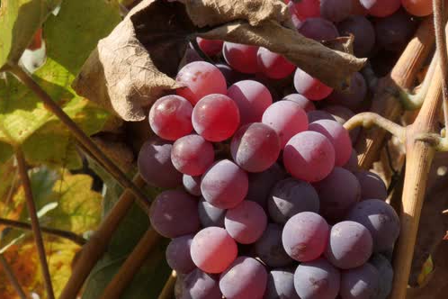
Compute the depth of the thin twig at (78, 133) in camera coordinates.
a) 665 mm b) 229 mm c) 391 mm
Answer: c
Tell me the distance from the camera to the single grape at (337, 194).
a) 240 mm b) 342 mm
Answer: b
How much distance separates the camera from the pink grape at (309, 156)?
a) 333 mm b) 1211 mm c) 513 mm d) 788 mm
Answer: a
